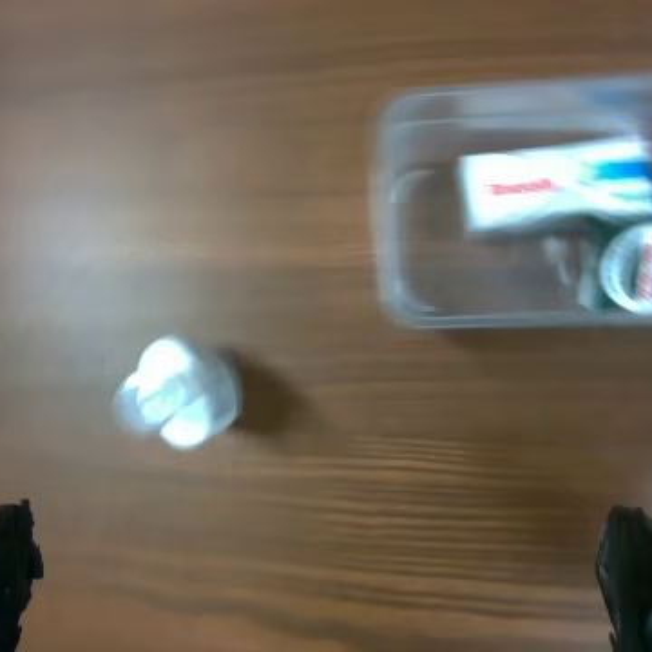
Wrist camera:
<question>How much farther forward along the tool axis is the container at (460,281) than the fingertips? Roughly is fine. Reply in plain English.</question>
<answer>Counting only the direction the gripper points, the container at (460,281) is ahead of the jaw tips by 31 cm.</answer>
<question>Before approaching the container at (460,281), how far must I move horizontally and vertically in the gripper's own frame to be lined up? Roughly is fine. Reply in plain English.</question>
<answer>In the tool frame, pointing the fingers straight at the container at (460,281) calls for a shift of 10 cm right and 8 cm down.</answer>
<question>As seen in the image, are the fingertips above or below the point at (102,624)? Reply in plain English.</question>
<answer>In the image, the fingertips are above the point at (102,624).</answer>
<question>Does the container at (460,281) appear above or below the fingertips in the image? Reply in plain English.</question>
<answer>In the image, the container at (460,281) is above the fingertips.</answer>
